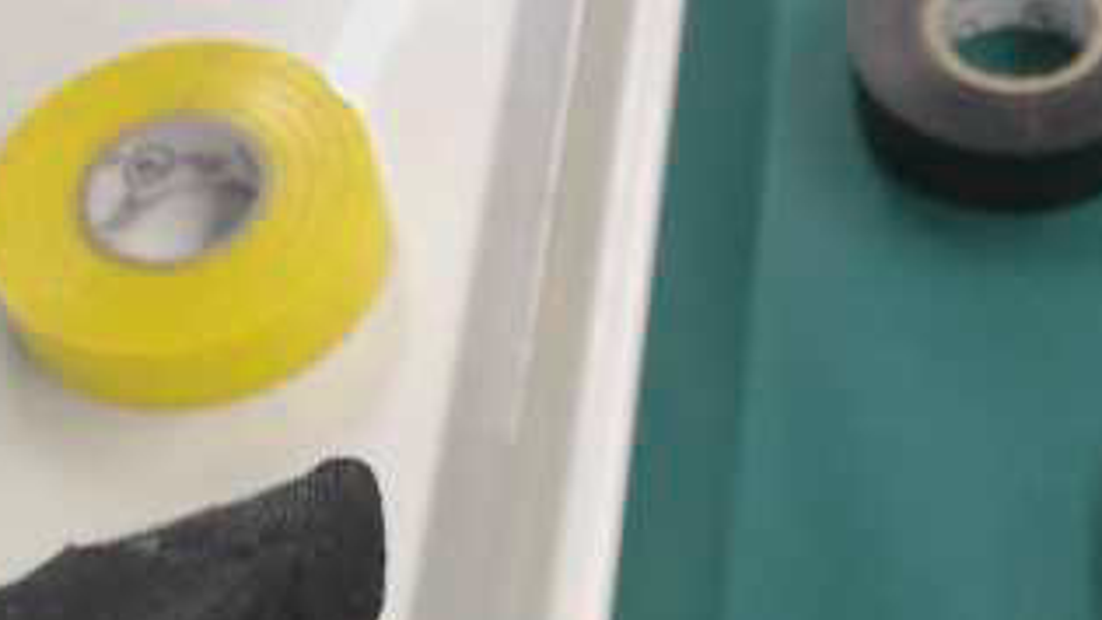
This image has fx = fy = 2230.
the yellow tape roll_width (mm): 73
